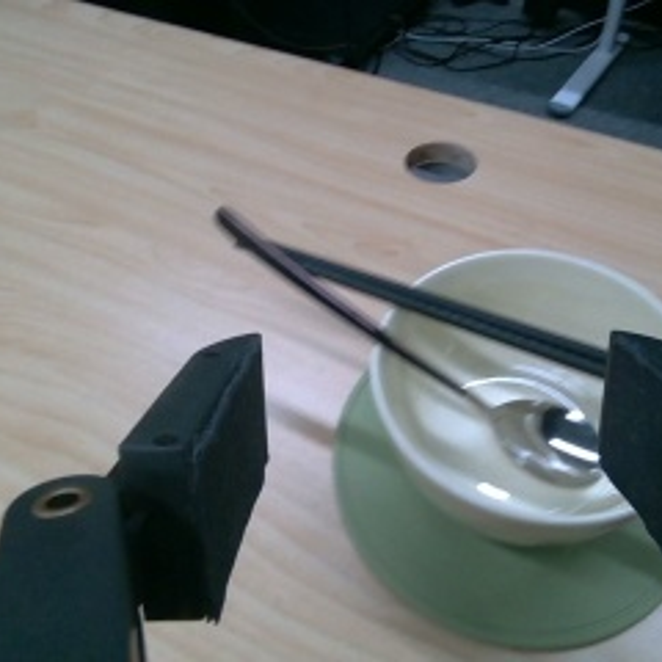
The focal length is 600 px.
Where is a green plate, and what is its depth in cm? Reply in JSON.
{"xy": [539, 599], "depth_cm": 22.9}
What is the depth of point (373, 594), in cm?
23.5
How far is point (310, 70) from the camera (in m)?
0.51
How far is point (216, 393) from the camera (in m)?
0.08
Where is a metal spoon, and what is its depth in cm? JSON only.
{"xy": [547, 437], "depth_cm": 24.8}
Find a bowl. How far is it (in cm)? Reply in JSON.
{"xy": [566, 296], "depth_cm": 25.7}
